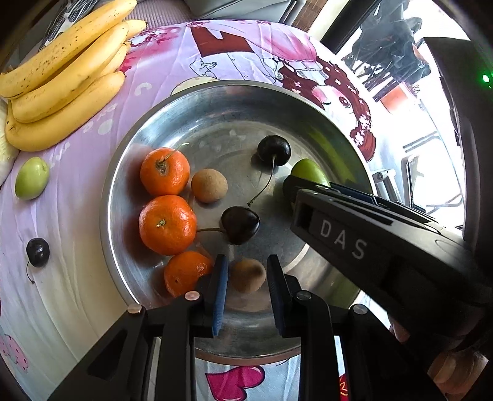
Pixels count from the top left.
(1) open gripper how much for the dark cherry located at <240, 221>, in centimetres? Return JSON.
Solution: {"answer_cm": 2.6}
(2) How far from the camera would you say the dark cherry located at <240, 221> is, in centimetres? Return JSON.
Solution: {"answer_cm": 13.2}
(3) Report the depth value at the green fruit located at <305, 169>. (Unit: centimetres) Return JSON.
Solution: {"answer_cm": 14.3}
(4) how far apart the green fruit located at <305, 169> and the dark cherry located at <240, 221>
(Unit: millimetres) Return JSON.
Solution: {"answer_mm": 66}
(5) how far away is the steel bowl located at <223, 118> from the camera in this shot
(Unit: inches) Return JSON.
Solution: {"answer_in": 6.3}
